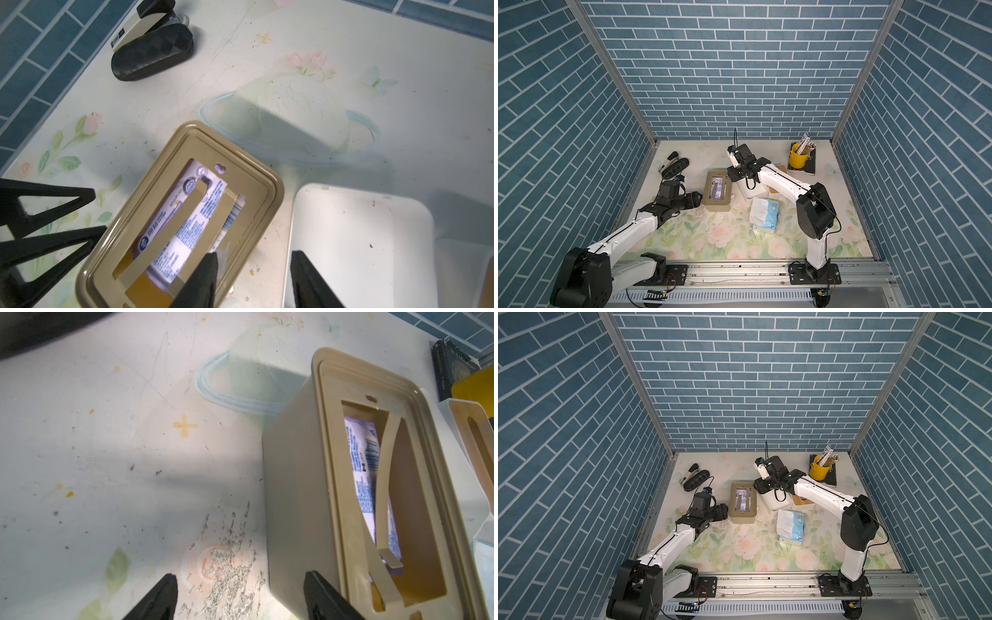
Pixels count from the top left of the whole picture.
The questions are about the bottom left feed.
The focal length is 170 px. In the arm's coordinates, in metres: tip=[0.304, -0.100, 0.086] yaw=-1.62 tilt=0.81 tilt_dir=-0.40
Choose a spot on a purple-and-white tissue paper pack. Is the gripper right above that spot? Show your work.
Purple-and-white tissue paper pack: pixel (361, 472)
Spot straight below the gripper: (213, 556)
Error right in the image ≈ 0.102 m
Error up in the image ≈ 0.065 m
Image right, in the arm's axes = (cos(yaw), sin(yaw)) = (cos(-1.62), sin(-1.62)) = (-0.049, -0.999)
Image up, in the arm's axes = (-sin(yaw), cos(yaw)) = (0.999, -0.049)
Move = error right × image right + error up × image up = 0.102 × (-0.049, -0.999) + 0.065 × (0.999, -0.049) = (0.060, -0.105) m
Goal = tip + move = (0.304, -0.100) + (0.060, -0.105) = (0.364, -0.205) m
Distance to move = √(0.060² + (-0.105)²) = 0.121 m
Lined up (within 0.02 m)? 0.121 ≥ 0.02, so no
